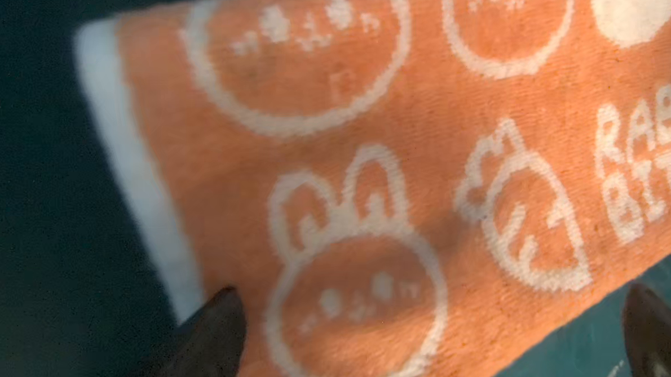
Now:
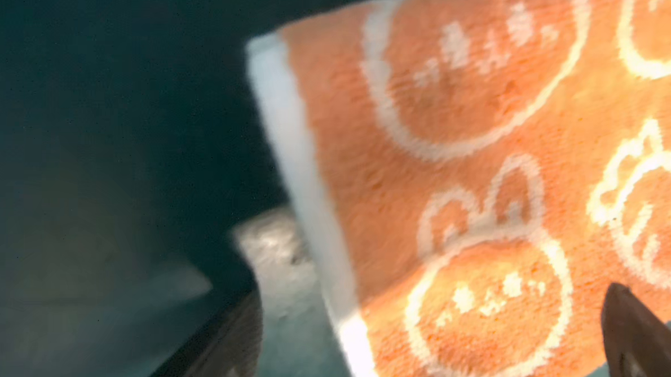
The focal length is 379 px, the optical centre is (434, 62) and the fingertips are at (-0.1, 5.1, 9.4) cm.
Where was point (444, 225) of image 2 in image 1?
[299, 214]
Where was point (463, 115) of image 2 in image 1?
[292, 89]
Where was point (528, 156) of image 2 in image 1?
[381, 146]
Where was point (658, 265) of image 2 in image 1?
[536, 266]
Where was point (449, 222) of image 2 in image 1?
[304, 212]
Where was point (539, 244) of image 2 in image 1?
[407, 242]
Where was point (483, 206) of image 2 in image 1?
[341, 197]
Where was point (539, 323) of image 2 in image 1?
[413, 328]
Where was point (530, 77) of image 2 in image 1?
[360, 60]
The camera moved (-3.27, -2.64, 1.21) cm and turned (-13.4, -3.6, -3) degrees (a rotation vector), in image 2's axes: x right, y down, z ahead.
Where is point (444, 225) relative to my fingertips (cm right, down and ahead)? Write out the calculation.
Same point in image 1: (299, 214)
Lens distortion: small
With the camera's turn undone = (299, 214) rotated by (13.4, 3.6, 3) degrees = (328, 110)
Shift in x = 328 - 444 = -116 px
Pixels from centre = 328 - 434 = -106 px
Depth = (focal length * move right - pixels from centre * move ahead) / shift = (379 * (-3.27) - (-106) * 1.21) / (-116) = (-1239.33 - (-128.26)) / (-116) = -1111.07 / (-116) = 9.6 cm
Right of the camera ~ 0.2 cm
Down from the camera ~ 3.8 cm
Offset = (right, down, depth) - fingertips = (0.2, 3.8, 9.6) - (-0.1, 5.1, 9.4) = (0.3, -1.3, 0.2) cm
Between the fingers? maybe
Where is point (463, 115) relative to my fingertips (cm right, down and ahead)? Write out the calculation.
Same point in image 1: (292, 89)
Lens distortion: small
With the camera's turn undone = (292, 89) rotated by (13.4, 3.6, 3) degrees = (318, -7)
Shift in x = 318 - 463 = -145 px
Pixels from centre = 318 - 434 = -116 px
Depth = (focal length * move right - pixels from centre * move ahead) / shift = (379 * (-3.27) - (-116) * 1.21) / (-145) = (-1239.33 - (-140.36)) / (-145) = -1098.97 / (-145) = 7.6 cm
Right of the camera = (x - centre x) * depth / focal length = (463 - 434) * 7.6 / 379 = 0.6 cm
Down from the camera = (y - centre y) * depth / focal length = (115 - 62) * 7.6 / 379 = 1.1 cm
Offset = (right, down, depth) - fingertips = (0.6, 1.1, 7.6) - (-0.1, 5.1, 9.4) = (0.7, -4.0, -1.8) cm
Between the fingers? no
